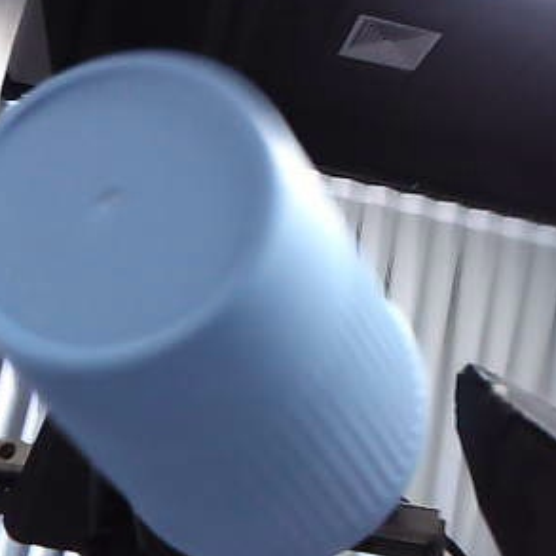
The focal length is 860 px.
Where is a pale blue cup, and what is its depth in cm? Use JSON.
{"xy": [154, 251], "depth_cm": 12.0}
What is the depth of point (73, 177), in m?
0.13
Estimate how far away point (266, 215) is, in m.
0.12
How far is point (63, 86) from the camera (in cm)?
13.7
